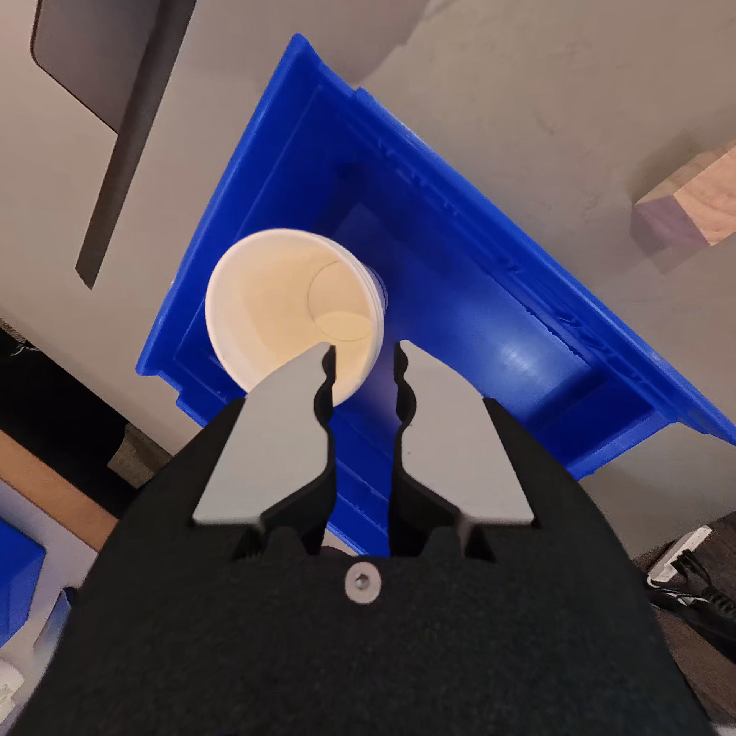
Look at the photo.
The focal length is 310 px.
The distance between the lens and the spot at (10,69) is 26.5 cm.
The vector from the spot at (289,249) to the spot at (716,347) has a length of 30.3 cm.
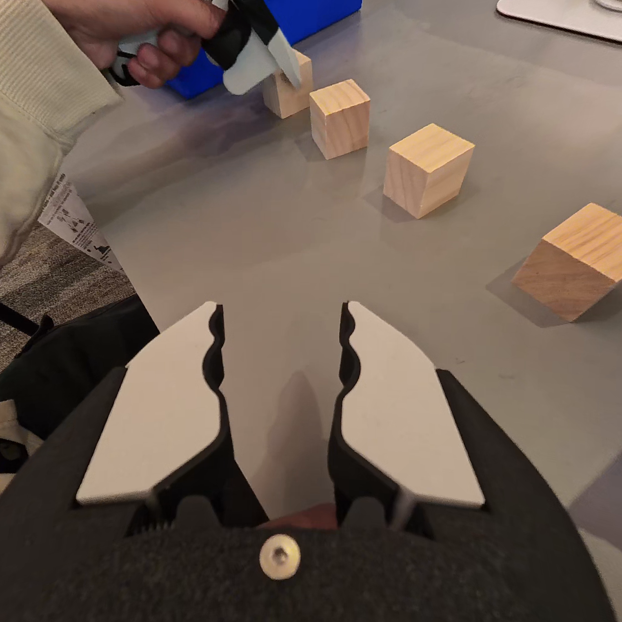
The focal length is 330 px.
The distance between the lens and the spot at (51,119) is 23.6 cm.
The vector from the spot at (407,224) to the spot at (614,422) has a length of 16.3 cm.
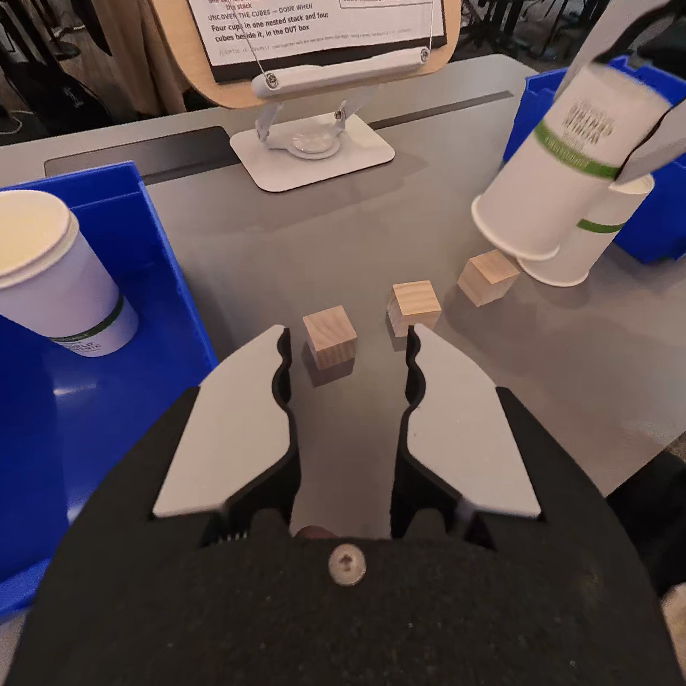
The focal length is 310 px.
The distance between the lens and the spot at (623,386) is 29.3 cm.
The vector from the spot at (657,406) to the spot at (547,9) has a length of 502.3 cm.
